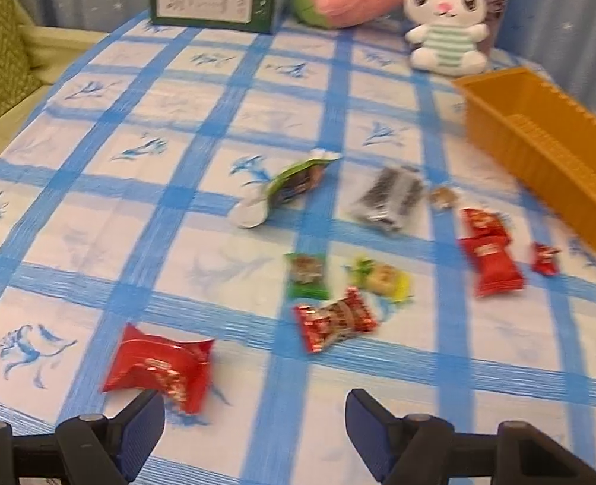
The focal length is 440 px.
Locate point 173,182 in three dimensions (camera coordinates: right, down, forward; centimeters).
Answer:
(-11.1, -5.6, 38.9)

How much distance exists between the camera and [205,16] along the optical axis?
0.634 m

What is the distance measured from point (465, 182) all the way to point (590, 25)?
0.650 meters

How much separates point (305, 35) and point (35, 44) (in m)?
0.936

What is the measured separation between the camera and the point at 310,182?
39.1cm

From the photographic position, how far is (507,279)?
33.8cm

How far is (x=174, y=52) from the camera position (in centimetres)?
57.3

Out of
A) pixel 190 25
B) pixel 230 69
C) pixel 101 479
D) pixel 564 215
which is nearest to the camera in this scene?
pixel 101 479

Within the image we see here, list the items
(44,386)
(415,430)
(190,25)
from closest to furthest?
1. (415,430)
2. (44,386)
3. (190,25)

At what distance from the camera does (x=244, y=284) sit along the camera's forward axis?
322 mm

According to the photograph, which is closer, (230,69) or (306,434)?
(306,434)

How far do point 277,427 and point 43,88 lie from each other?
129.3 cm

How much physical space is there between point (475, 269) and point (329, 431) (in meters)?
0.198

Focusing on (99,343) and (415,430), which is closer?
(415,430)

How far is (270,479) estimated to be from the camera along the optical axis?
22.9 centimetres

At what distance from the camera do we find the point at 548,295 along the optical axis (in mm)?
359

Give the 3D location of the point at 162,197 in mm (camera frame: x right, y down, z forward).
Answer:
(-117, -41, 375)

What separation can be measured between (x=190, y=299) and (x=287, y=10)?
2.028ft

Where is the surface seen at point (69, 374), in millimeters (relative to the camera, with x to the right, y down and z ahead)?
(-148, 84, 253)

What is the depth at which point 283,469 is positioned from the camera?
0.234 meters

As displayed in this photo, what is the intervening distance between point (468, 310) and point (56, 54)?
1286 millimetres

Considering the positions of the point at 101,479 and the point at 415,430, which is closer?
the point at 101,479

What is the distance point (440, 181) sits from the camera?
0.444m
